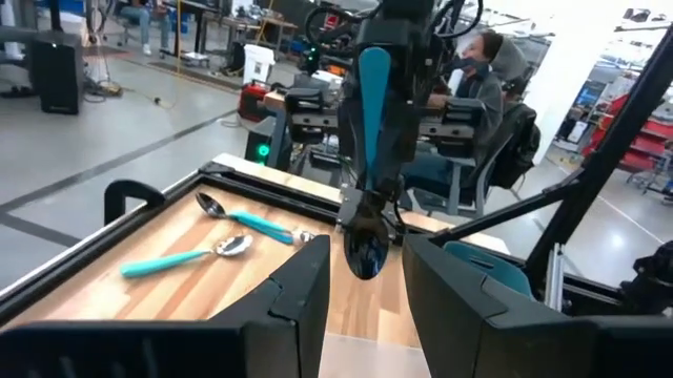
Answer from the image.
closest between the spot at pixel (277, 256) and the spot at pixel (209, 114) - the spot at pixel (277, 256)
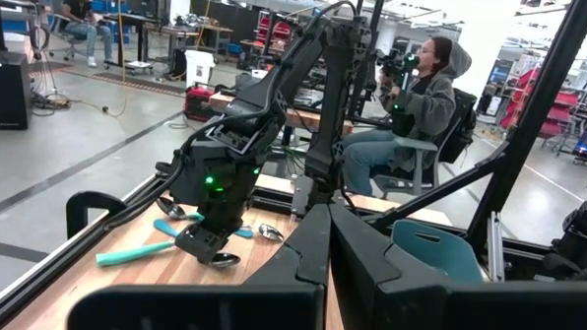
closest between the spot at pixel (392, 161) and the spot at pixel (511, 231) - the spot at pixel (392, 161)
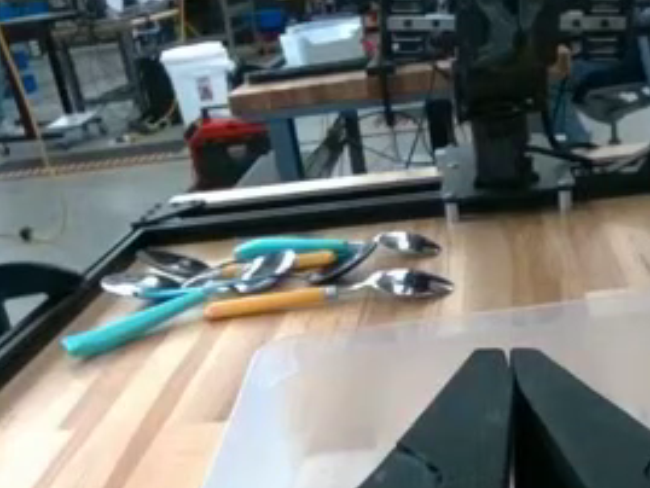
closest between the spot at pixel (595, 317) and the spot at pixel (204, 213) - the spot at pixel (595, 317)
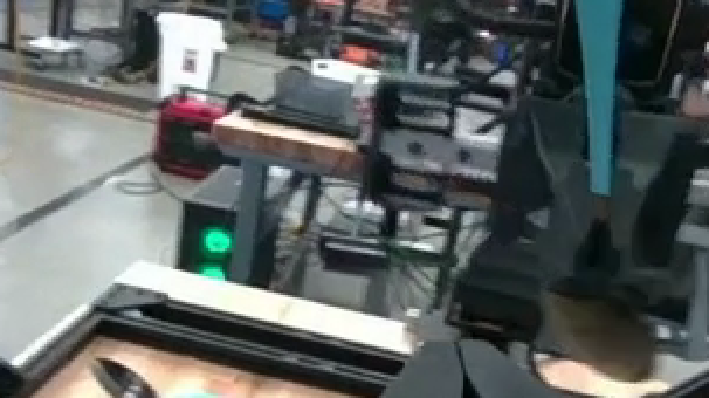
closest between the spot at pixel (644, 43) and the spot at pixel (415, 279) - the spot at pixel (644, 43)
